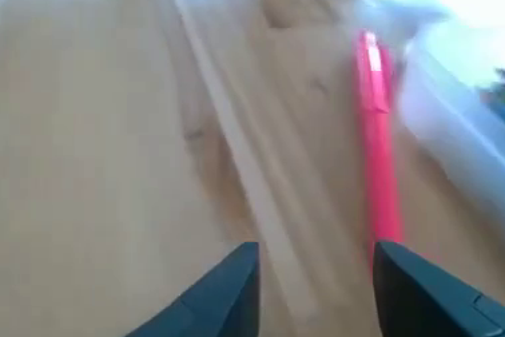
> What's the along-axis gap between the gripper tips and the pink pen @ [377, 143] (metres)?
0.063 metres
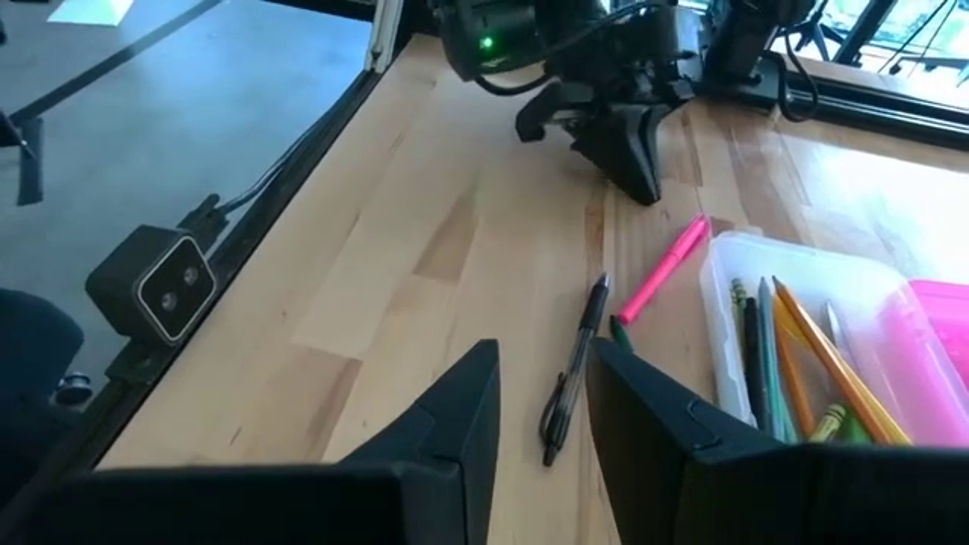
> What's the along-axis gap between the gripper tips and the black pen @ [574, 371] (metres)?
0.151 metres
